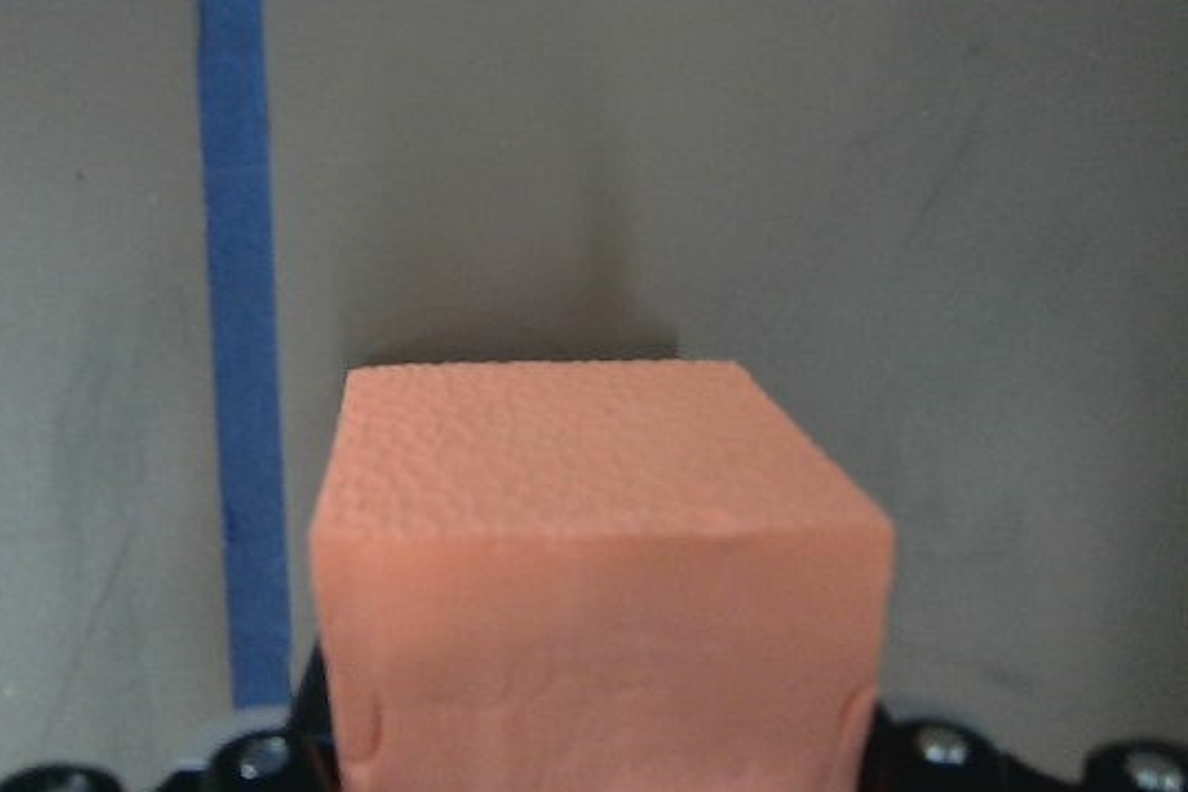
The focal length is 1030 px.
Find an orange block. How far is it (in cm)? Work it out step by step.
Location: (600, 582)
Endpoints: (315, 581), (888, 581)
Span in pixels = 888 - 315 = 573 px
True span ≈ 6.2 cm
Distance from the camera = focal length * true span / span in pixels = 1030 * 6.2 / 573 = 11.1 cm
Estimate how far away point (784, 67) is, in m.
0.160
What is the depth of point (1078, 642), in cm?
18.2
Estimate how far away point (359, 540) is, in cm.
10.5
